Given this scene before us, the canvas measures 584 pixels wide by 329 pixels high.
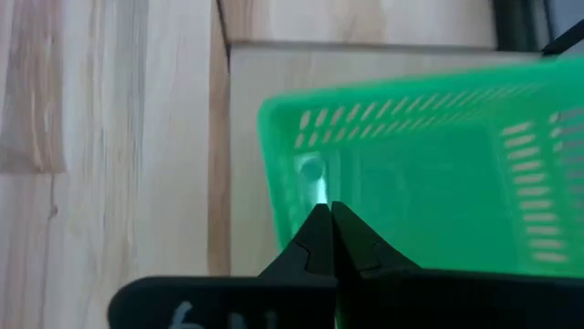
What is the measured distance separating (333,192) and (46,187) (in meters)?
0.185

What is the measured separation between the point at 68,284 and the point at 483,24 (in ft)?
1.163

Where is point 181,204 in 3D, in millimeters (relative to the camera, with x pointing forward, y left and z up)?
(196, 77, -26)

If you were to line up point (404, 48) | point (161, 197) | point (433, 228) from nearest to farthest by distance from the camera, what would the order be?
point (433, 228), point (161, 197), point (404, 48)

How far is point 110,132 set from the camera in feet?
0.648

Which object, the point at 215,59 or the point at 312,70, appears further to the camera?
the point at 215,59

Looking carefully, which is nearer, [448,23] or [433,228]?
[433,228]

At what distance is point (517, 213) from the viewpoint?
0.558 ft

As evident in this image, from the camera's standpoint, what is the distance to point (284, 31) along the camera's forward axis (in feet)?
0.718

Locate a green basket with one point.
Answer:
(429, 174)

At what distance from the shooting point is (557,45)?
0.603 feet

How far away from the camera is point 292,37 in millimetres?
219

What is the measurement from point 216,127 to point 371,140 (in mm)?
106

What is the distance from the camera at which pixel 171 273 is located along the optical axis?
19.0 centimetres

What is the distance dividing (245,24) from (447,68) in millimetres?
143

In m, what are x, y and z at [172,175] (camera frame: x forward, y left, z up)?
(0.198, 0.084, -0.007)

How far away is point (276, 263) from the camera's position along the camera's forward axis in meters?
0.063

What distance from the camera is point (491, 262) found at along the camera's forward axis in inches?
6.57
